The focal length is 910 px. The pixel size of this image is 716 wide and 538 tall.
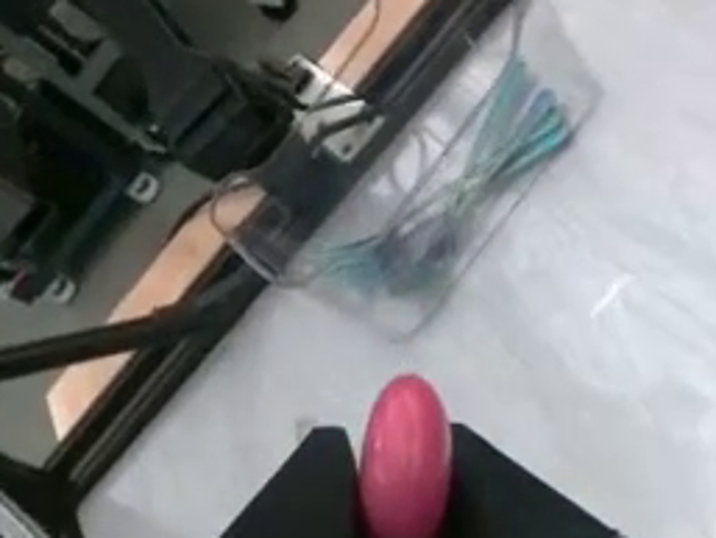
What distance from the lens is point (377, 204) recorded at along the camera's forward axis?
71.2cm

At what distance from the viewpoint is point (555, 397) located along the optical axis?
522 millimetres

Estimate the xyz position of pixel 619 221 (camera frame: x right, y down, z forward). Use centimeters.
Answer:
(15.6, -2.8, 55.6)

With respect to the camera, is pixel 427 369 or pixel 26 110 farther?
pixel 26 110

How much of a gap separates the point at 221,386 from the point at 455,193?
9.84 inches

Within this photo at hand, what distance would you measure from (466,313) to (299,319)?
0.533ft

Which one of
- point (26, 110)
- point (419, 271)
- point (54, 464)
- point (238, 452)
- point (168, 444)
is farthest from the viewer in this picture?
point (26, 110)

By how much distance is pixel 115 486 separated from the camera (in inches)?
29.95

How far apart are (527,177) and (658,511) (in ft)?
0.828

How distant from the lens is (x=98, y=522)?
75.0 centimetres

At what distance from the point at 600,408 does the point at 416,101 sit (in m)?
0.331

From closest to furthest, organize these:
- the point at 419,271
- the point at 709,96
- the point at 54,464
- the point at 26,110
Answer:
the point at 709,96
the point at 419,271
the point at 54,464
the point at 26,110

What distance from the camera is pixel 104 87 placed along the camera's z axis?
286.3 cm

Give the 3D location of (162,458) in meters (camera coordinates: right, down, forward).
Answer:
(-0.164, 0.159, 0.736)

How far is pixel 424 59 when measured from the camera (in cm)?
74.5

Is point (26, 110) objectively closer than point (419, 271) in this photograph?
No

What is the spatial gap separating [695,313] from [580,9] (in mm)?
281

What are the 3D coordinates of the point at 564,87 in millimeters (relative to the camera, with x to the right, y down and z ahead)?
(140, -124, 636)

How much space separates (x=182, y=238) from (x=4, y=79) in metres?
2.117

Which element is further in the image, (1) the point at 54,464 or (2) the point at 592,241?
(1) the point at 54,464

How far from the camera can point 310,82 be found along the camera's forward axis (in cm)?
82.9

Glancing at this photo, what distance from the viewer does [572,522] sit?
0.257 feet

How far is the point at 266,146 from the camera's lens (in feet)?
2.370
